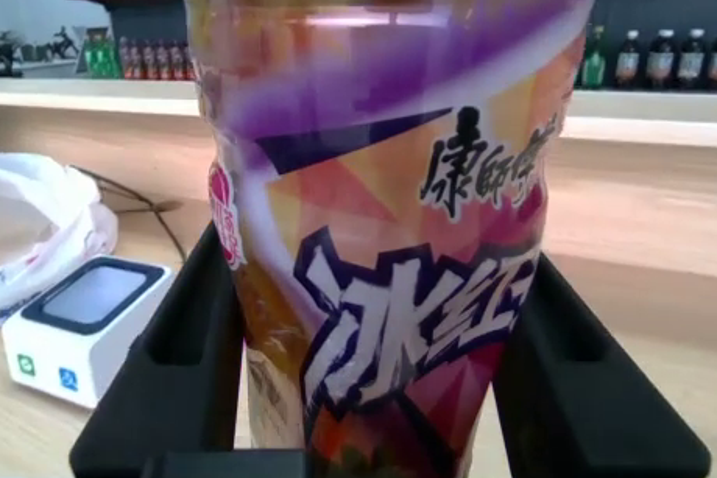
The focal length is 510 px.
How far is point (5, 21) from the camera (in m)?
3.923
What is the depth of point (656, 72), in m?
1.536
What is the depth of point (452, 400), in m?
0.085
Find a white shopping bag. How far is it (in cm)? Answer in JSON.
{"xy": [45, 217], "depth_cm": 67.0}
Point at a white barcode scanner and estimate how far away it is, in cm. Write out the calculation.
Pixel: (72, 330)
Edge pixels: (35, 388), (116, 258)
Size in the image = sqrt((116 - 35)**2 + (388 - 258)**2) = 153 px
True size ~ 12.3 cm
Depth = focal length * true size / size in the image = 510 * 12.3 / 153 = 41.0 cm
